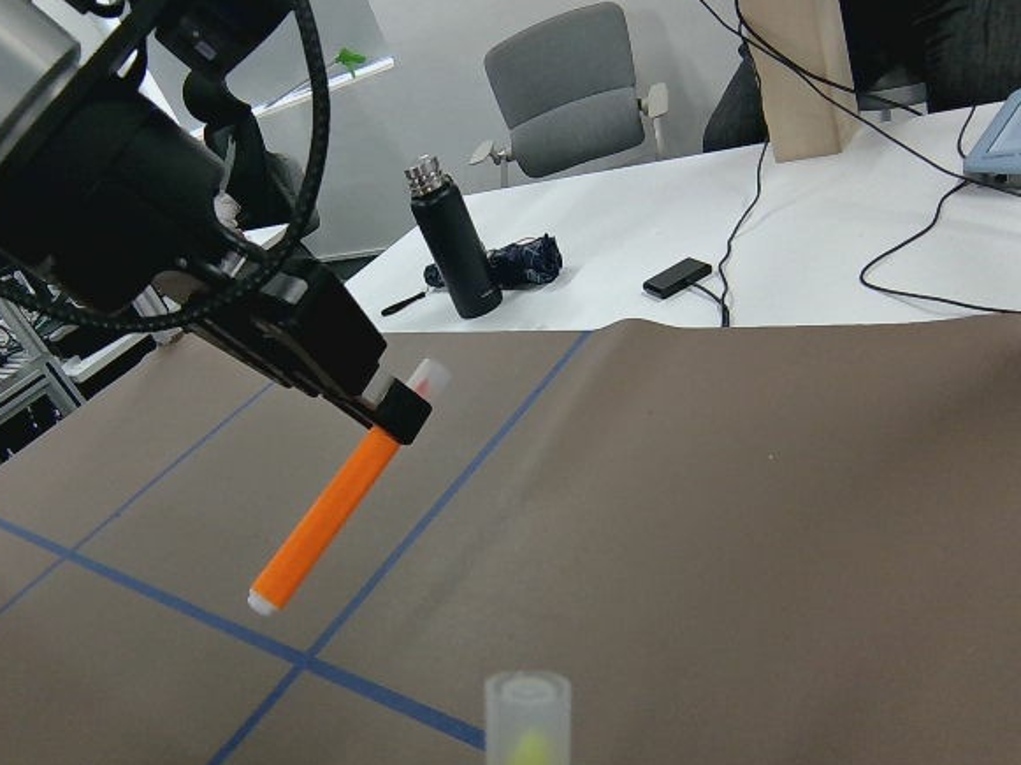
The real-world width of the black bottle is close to 7 centimetres.
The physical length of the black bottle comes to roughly 23 centimetres.
